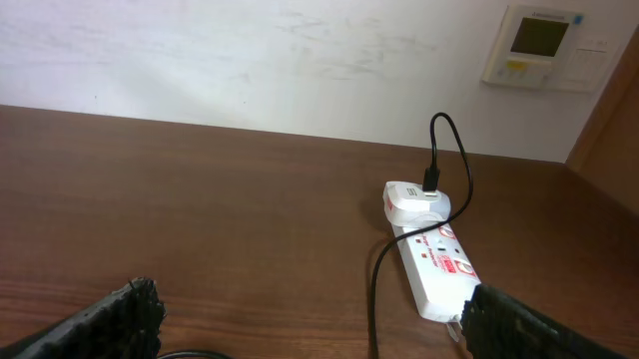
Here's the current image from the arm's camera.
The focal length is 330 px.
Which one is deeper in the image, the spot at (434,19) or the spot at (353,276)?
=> Of the spot at (353,276) and the spot at (434,19), the one with the larger depth is the spot at (434,19).
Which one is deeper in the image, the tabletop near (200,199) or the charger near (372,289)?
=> Of the charger near (372,289) and the tabletop near (200,199), the one with the larger depth is the tabletop.
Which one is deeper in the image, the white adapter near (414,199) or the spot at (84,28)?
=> Of the spot at (84,28) and the white adapter near (414,199), the one with the larger depth is the spot at (84,28).
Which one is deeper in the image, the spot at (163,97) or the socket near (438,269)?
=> Of the socket near (438,269) and the spot at (163,97), the one with the larger depth is the spot at (163,97).
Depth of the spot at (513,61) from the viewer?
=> Relative to the camera, the spot at (513,61) sits at a depth of 21.6 inches.
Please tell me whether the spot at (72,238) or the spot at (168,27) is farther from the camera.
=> Of the spot at (72,238) and the spot at (168,27), the one sitting further away is the spot at (168,27).
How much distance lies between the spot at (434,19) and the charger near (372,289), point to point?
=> The charger near (372,289) lies at a distance from the spot at (434,19) of about 17.5 inches.
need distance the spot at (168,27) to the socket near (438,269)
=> The spot at (168,27) and the socket near (438,269) sit about 20.9 inches from each other.
